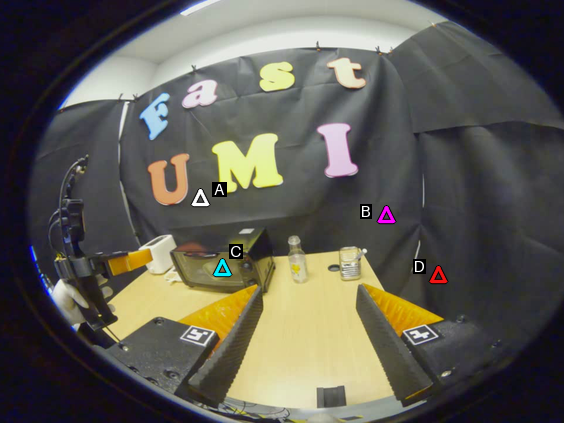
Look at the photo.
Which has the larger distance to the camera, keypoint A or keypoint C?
keypoint A
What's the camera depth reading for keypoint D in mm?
677
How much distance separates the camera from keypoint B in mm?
855
